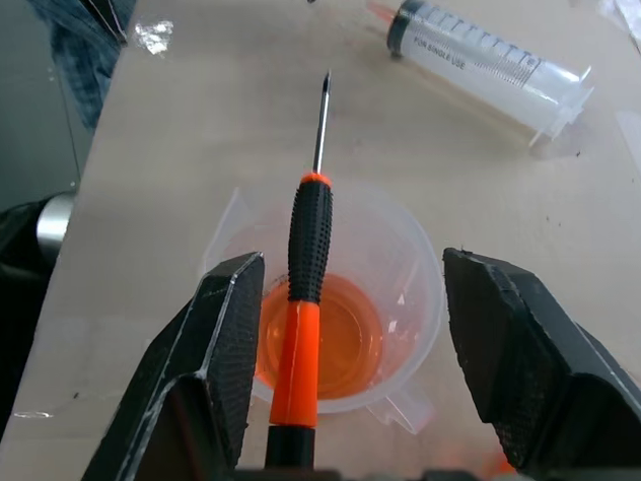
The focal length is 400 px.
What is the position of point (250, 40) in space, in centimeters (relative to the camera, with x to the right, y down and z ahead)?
(-5.2, -14.8, 29.1)

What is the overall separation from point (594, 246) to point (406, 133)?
0.418ft

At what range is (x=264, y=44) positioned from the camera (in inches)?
11.38

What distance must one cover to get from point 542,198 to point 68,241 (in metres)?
0.278

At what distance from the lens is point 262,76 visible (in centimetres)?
27.5

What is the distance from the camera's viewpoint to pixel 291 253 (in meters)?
0.129

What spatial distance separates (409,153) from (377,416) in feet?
0.508

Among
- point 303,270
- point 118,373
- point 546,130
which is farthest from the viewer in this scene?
point 546,130

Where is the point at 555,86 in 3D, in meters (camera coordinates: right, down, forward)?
(0.134, -0.088, 0.226)

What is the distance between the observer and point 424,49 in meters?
0.256

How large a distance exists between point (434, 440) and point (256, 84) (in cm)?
23.8

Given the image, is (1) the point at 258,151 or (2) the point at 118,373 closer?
(2) the point at 118,373

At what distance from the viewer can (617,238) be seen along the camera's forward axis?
0.226m

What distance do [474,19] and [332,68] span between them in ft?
0.399

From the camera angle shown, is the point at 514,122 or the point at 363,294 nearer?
the point at 363,294

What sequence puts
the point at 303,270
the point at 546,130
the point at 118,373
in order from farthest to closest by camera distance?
the point at 546,130 > the point at 118,373 > the point at 303,270

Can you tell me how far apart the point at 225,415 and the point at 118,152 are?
22.8 cm

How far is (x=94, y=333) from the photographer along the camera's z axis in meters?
0.201

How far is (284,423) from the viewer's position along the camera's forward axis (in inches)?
3.69

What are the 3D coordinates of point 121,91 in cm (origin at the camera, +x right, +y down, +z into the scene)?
(-13.7, -10.2, 26.9)

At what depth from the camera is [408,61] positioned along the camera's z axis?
284 mm

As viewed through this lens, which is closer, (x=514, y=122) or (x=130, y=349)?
(x=130, y=349)

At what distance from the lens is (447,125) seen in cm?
26.2
